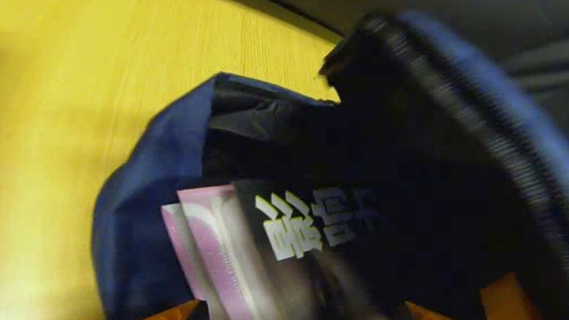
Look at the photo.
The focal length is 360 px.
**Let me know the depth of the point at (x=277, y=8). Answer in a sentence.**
The z-distance from the camera to the point at (x=277, y=8) is 481 millimeters.

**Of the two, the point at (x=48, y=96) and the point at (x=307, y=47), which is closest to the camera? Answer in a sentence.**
Out of the point at (x=48, y=96) and the point at (x=307, y=47), closest to the camera is the point at (x=48, y=96).

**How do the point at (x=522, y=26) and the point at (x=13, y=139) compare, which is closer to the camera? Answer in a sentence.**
Weighing the point at (x=522, y=26) against the point at (x=13, y=139) for camera distance, the nearer is the point at (x=13, y=139).

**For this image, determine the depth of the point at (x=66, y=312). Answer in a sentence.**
The depth of the point at (x=66, y=312) is 197 millimeters.

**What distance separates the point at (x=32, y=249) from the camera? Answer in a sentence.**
Along the camera's viewing axis, the point at (x=32, y=249) is 201 millimeters out.

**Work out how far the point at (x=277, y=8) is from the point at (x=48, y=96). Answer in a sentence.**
A straight line from the point at (x=277, y=8) to the point at (x=48, y=96) would be 354 millimeters long.

